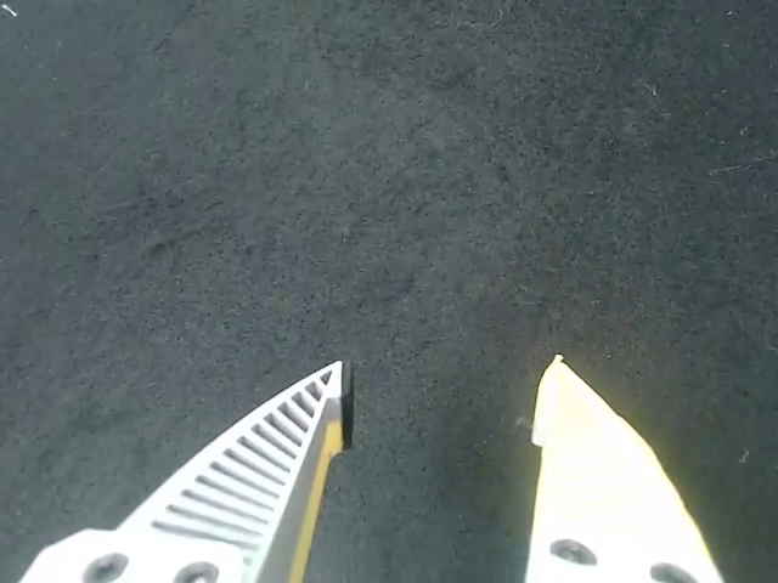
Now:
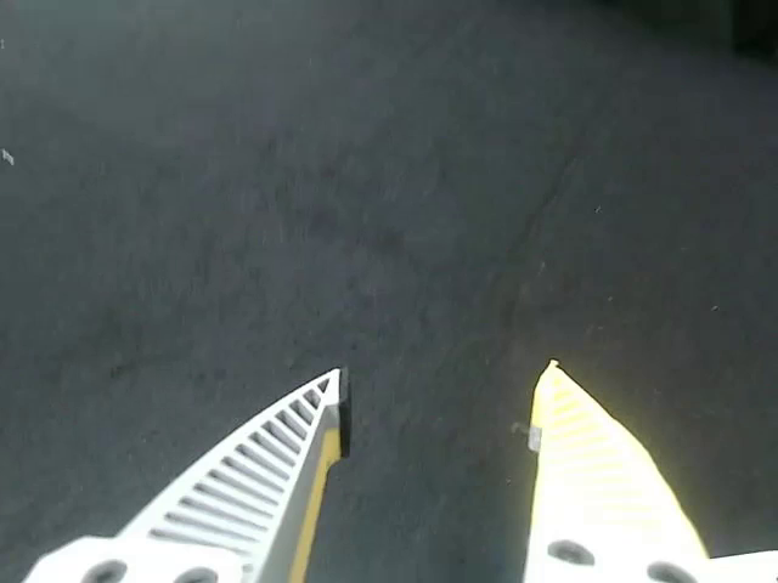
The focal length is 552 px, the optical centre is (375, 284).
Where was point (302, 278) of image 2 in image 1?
[353, 131]
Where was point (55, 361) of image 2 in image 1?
[89, 242]
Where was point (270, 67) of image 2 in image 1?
out of view
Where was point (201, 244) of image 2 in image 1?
[233, 100]
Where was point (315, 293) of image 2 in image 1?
[370, 147]
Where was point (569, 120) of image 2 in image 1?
out of view
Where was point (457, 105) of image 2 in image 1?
out of view
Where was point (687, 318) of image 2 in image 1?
out of view
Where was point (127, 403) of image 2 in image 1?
[171, 284]
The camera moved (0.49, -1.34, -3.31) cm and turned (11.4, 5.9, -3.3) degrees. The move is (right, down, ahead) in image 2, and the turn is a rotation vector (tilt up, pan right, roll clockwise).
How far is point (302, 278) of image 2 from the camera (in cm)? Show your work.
Same point in image 1: (353, 131)
Lens distortion: small
With the camera's turn undone = (353, 131) rotated by (-11.4, -5.9, 3.3) degrees = (303, 241)
Shift in y = 241 - 278 = -37 px
Pixels from centre = 241 - 284 = -43 px
Depth = (focal length * move down - pixels from centre * move ahead) / shift = (552 * (-1.34) - (-43) * (-3.31)) / (-37) = (-739.68 - 142.33) / (-37) = -882.01 / (-37) = 23.8 cm
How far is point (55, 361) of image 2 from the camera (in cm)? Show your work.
Same point in image 1: (89, 242)
Lens distortion: small
With the camera's turn undone = (89, 242) rotated by (-11.4, -5.9, 3.3) degrees = (12, 334)
Shift in x = 12 - 55 = -43 px
Pixels from centre = 12 - 375 = -363 px
Depth = (focal length * move right - pixels from centre * move ahead) / shift = (552 * 0.49 - (-363) * (-3.31)) / (-43) = (270.48 - 1201.53) / (-43) = -931.05 / (-43) = 21.7 cm
